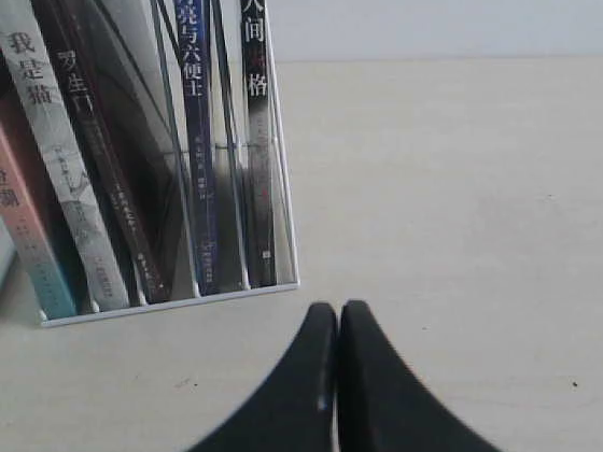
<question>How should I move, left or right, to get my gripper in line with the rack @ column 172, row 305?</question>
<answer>left</answer>
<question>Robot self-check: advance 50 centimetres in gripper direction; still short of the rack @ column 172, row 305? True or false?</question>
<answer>false</answer>
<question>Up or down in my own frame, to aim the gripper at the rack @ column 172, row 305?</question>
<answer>down</answer>
